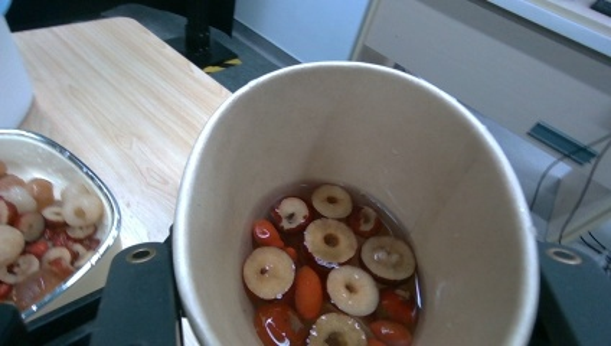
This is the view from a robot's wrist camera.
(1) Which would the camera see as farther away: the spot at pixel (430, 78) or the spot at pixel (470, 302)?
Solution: Farther: the spot at pixel (430, 78)
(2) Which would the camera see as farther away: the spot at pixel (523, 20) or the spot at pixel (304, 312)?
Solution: Farther: the spot at pixel (523, 20)
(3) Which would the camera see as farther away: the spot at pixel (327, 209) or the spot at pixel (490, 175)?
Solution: Farther: the spot at pixel (327, 209)
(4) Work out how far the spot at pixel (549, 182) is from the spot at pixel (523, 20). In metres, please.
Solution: About 0.996 metres apart.
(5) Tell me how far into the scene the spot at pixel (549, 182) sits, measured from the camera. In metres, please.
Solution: The spot at pixel (549, 182) sits about 1.631 metres away.
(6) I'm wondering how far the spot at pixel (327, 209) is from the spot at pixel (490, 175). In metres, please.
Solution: approx 0.066 metres
